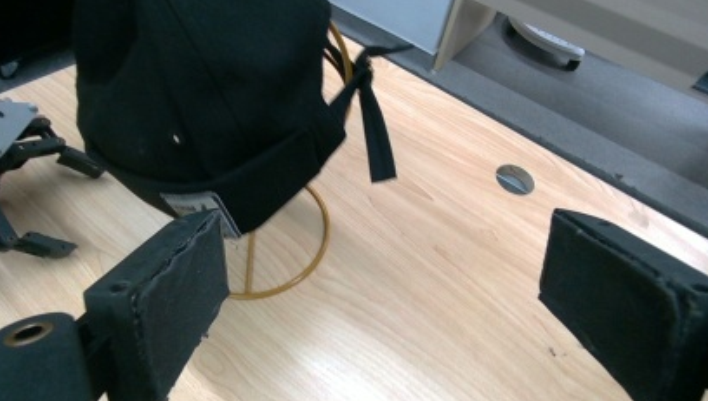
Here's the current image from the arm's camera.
the grommet at x=516, y=177 depth estimate ... 18.8 inches
pixel x=6, y=118 distance from lens ... 11.3 inches
nearer of pixel x=14, y=257 and pixel x=231, y=103 ... pixel x=231, y=103
distance between the grommet at x=516, y=177 and pixel x=665, y=28 ... 40.8 inches
